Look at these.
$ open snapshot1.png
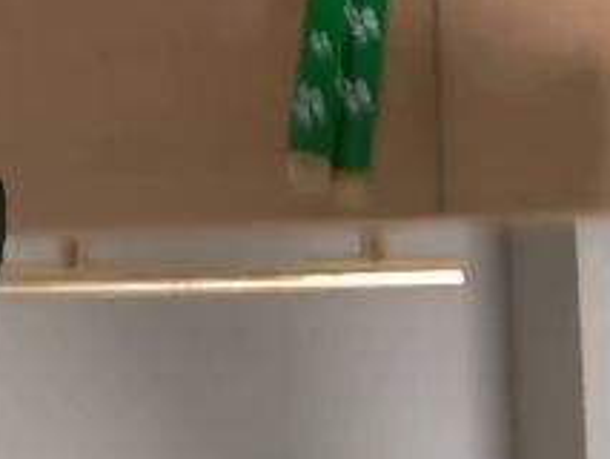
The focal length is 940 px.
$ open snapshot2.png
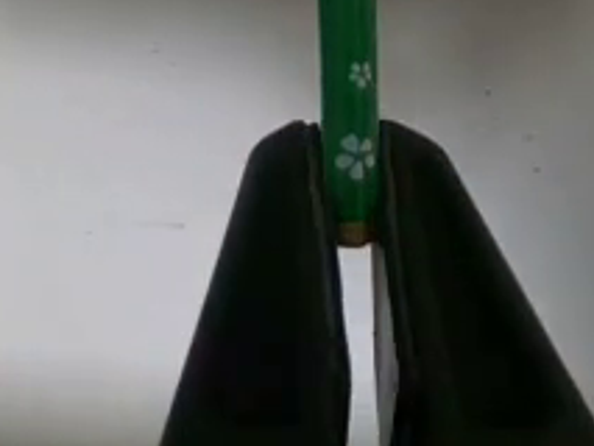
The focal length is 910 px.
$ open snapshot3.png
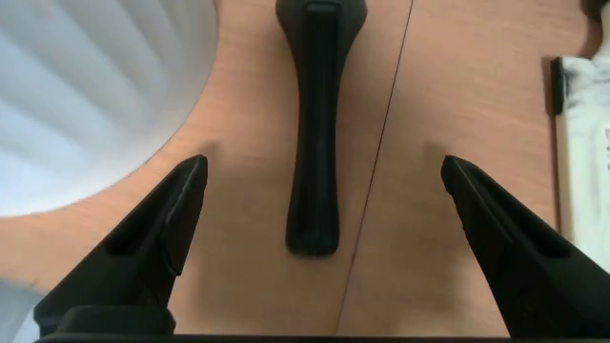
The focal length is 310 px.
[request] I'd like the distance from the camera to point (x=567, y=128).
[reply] Roughly 134 millimeters from the viewpoint.
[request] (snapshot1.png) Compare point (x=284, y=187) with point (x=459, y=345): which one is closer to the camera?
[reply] Point (x=284, y=187), it seems.
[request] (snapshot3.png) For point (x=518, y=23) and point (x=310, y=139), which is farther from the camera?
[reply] The more distant is point (x=518, y=23).
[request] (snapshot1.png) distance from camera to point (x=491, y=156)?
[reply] It's about 148 millimeters away.
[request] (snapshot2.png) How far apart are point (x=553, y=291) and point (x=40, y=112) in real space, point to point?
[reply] It comes to 106 millimeters.
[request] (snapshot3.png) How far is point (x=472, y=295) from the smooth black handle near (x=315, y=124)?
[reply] Estimated: 98 millimeters.
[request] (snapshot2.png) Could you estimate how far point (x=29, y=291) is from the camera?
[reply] Roughly 195 millimeters from the viewpoint.
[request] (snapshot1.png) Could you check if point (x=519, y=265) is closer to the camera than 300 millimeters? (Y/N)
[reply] N.
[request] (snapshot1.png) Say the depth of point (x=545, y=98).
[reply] That's 148 millimeters.
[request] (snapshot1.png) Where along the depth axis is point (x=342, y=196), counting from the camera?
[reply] About 147 millimeters from the camera.
